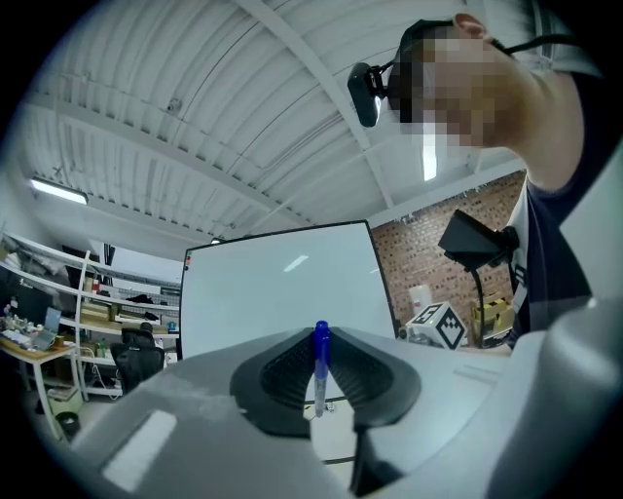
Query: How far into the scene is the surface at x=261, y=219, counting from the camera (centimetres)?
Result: 218.1 cm
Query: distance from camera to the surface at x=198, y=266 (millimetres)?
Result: 748 mm
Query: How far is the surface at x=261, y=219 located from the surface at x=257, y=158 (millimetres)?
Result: 954 mm
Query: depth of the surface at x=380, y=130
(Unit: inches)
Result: 48.2 in
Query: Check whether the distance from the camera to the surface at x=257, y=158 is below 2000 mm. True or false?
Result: true
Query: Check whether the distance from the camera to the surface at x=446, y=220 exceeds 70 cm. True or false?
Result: true
